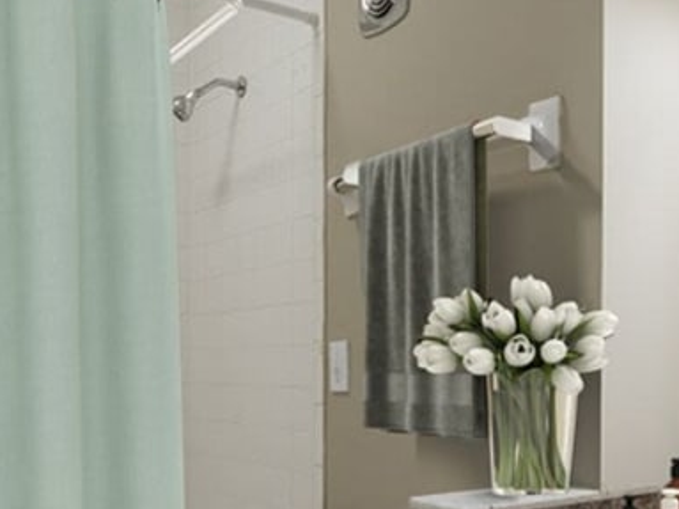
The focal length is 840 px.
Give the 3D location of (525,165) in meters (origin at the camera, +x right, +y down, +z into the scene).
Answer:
(0.36, -0.16, 1.61)

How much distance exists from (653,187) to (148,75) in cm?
106

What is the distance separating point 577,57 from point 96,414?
3.86ft

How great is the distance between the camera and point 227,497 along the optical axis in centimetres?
258

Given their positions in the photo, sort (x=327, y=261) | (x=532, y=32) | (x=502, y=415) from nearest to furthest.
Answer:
(x=502, y=415), (x=532, y=32), (x=327, y=261)

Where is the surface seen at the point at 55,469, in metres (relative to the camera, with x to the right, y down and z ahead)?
(-0.55, 0.42, 1.66)

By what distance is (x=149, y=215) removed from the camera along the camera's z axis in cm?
183

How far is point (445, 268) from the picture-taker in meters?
1.63

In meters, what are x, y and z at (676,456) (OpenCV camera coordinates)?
(0.63, 0.38, 1.50)

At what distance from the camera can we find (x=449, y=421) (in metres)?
1.58

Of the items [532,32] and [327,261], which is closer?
[532,32]

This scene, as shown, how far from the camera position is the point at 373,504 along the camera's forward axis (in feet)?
6.43

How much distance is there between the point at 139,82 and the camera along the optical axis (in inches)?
73.4

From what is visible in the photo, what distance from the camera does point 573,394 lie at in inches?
52.6

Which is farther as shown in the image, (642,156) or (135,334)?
(135,334)

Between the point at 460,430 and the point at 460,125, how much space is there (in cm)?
64

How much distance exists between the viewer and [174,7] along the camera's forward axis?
9.99ft

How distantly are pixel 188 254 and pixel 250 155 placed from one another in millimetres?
489

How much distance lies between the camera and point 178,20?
10.0 ft

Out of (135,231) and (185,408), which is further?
(185,408)

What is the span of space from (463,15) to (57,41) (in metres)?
0.82

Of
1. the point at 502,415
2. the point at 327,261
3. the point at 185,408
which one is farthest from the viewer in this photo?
the point at 185,408

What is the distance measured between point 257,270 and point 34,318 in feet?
2.95
